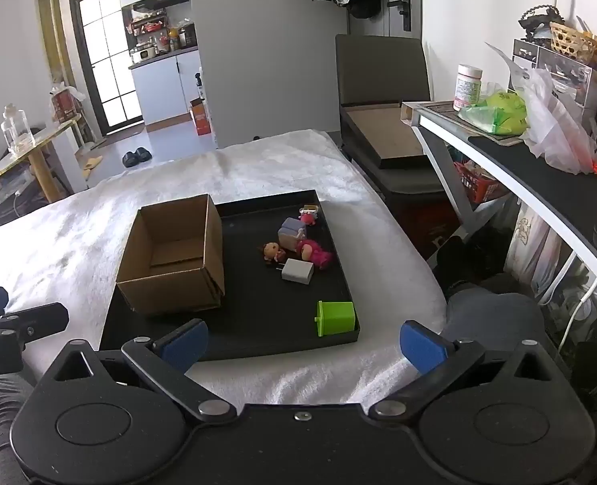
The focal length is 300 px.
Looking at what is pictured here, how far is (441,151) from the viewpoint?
522 millimetres

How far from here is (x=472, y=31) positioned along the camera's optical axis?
2.037 feet

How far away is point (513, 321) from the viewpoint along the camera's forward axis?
0.245 m

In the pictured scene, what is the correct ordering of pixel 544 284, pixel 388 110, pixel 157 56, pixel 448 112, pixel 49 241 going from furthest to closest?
pixel 157 56 → pixel 388 110 → pixel 49 241 → pixel 544 284 → pixel 448 112

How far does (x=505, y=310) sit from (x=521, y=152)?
22.6 cm

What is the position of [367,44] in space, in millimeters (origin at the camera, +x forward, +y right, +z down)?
(844, 234, -679)

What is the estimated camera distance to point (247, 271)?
19.41 inches

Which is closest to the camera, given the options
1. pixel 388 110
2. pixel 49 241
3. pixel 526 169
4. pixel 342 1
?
pixel 526 169

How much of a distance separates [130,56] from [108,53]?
42.5 cm

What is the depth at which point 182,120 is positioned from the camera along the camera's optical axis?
2522 millimetres

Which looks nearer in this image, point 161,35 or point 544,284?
point 544,284

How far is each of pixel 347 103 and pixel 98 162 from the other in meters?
2.269

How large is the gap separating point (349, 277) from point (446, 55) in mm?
887

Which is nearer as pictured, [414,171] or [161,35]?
[414,171]

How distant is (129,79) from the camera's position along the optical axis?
2.437 meters

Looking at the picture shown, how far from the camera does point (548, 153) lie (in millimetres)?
277

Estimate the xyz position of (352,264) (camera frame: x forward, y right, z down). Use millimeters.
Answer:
(483, 88, 36)

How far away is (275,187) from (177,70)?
91.79 inches

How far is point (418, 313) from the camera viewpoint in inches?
15.89

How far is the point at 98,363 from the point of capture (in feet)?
0.205

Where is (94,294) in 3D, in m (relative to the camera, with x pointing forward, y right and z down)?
(0.471, -0.390, 0.097)

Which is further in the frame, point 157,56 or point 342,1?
point 157,56

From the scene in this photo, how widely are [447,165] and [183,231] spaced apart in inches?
21.16
